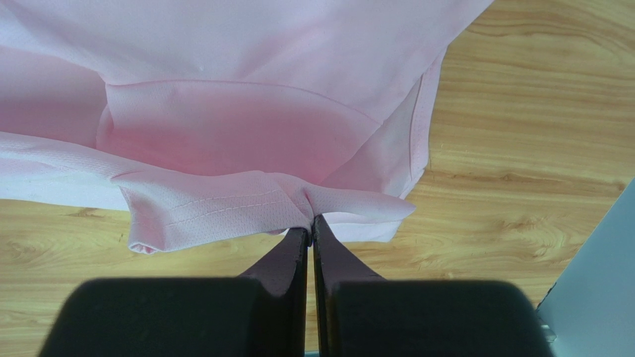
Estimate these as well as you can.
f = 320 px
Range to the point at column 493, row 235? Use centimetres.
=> 33.3 centimetres
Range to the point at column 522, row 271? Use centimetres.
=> 37.4 centimetres
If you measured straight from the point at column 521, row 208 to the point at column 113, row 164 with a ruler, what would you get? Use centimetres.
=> 35.7 centimetres
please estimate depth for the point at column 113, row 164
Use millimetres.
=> 194 millimetres
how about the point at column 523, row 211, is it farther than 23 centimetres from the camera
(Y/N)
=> Y
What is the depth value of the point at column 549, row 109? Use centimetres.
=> 26.4 centimetres
